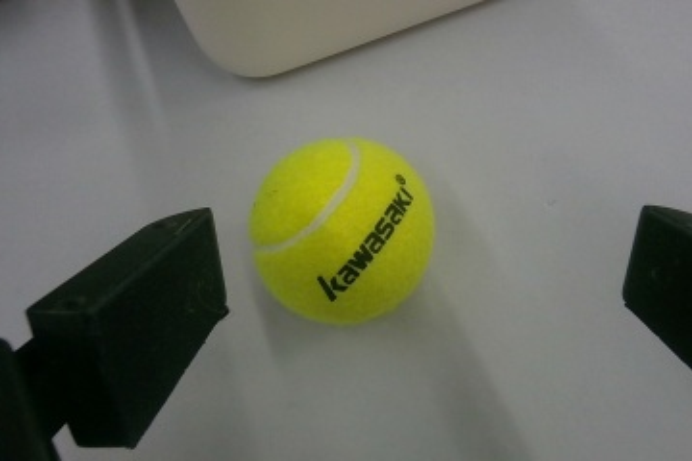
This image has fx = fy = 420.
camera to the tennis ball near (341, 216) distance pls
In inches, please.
4.9 inches
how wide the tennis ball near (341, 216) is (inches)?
2.4 inches
